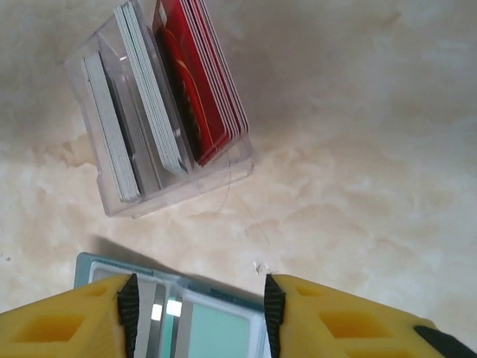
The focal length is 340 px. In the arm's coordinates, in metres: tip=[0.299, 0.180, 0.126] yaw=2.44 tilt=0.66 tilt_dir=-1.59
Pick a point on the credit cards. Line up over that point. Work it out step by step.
Credit cards: pixel (200, 81)
Spot straight below the gripper: (289, 231)
Error right in the picture ≈ -0.022 m
Error up in the picture ≈ 0.073 m
Picture right, in the arm's axes = (cos(yaw), sin(yaw)) = (cos(2.44), sin(2.44)) = (-0.764, 0.645)
Picture up, in the arm's axes = (-sin(yaw), cos(yaw)) = (-0.645, -0.764)
Move = error right * picture right + error up * picture up = -0.022 * (-0.764, 0.645) + 0.073 * (-0.645, -0.764) = (-0.030, -0.070) m
New position = tip + move = (0.299, 0.180) + (-0.030, -0.070) = (0.269, 0.110) m
Length of the move = sqrt((-0.030)^2 + (-0.070)^2) = 0.076 m
Lined up before moving (within 0.02 m)? 0.076 >= 0.02, so no
